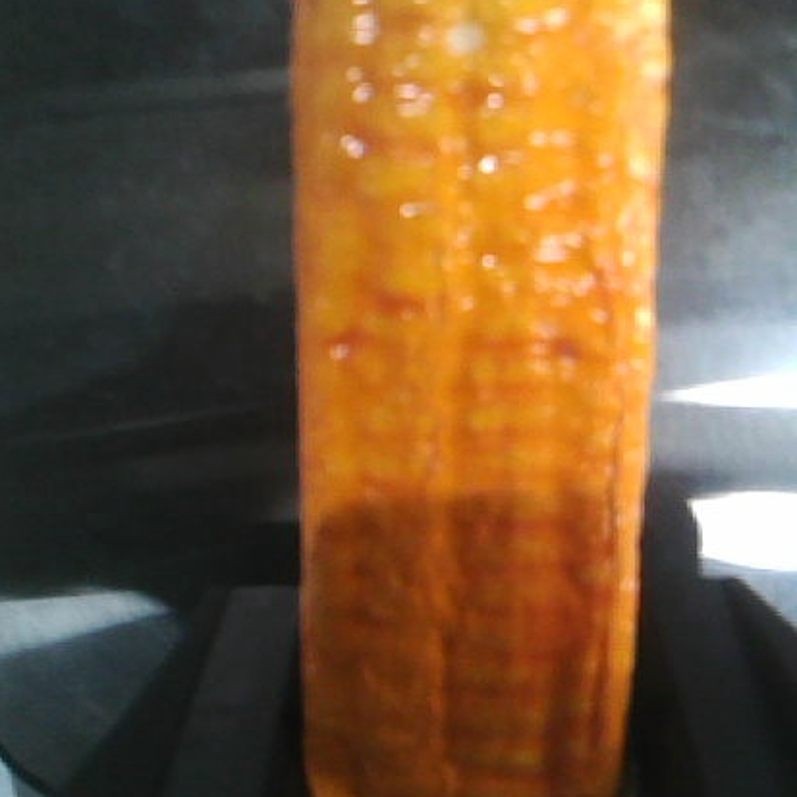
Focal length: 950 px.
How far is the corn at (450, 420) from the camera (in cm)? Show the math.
Actual size ≈ 3.5 cm
Edge pixels: (302, 420), (645, 420)
Apparent size = 645 - 302 = 343 px
Depth = focal length × actual size / apparent size = 950 × 3.5 / 343 = 9.7 cm
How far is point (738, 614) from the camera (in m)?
0.107
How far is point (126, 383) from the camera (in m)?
0.127
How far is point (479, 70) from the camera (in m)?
0.088
